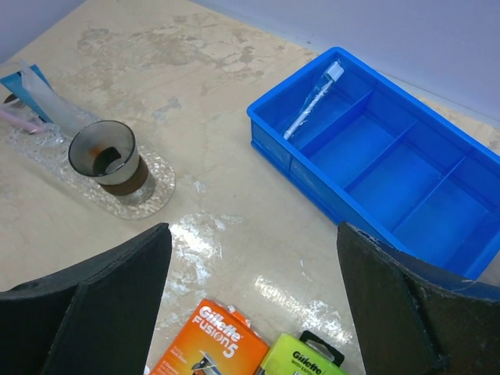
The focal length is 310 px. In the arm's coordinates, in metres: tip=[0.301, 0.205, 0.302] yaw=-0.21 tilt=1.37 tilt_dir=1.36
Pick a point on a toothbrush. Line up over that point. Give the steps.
Toothbrush: pixel (333, 72)
Spot straight below the gripper: (259, 309)
Offset right in the picture ≈ 0.120 m
Offset up in the picture ≈ 0.342 m
Picture right, in the arm's axes = (cos(yaw), sin(yaw)) = (cos(-0.21), sin(-0.21)) = (0.978, -0.208)
Picture up, in the arm's axes = (-sin(yaw), cos(yaw)) = (0.208, 0.978)
Move = offset right × picture right + offset up × picture up = 0.120 × (0.978, -0.208) + 0.342 × (0.208, 0.978) = (0.188, 0.310) m
Target = tip + move = (0.301, 0.205) + (0.188, 0.310) = (0.489, 0.515) m
Length of the move = √(0.188² + 0.310²) = 0.363 m
Lined up before the move (within 0.02 m)? 0.363 ≥ 0.02, so no
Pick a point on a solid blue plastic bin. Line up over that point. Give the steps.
Solid blue plastic bin: pixel (386, 167)
Spot straight below the gripper: (259, 309)
Offset right in the picture ≈ 0.201 m
Offset up in the picture ≈ 0.207 m
Picture right, in the arm's axes = (cos(yaw), sin(yaw)) = (cos(-0.21), sin(-0.21)) = (0.978, -0.208)
Picture up, in the arm's axes = (-sin(yaw), cos(yaw)) = (0.208, 0.978)
Move = offset right × picture right + offset up × picture up = 0.201 × (0.978, -0.208) + 0.207 × (0.208, 0.978) = (0.240, 0.161) m
Target = tip + move = (0.301, 0.205) + (0.240, 0.161) = (0.541, 0.366) m
Length of the move = √(0.240² + 0.161²) = 0.289 m
Lined up before the move (within 0.02 m)? 0.289 ≥ 0.02, so no
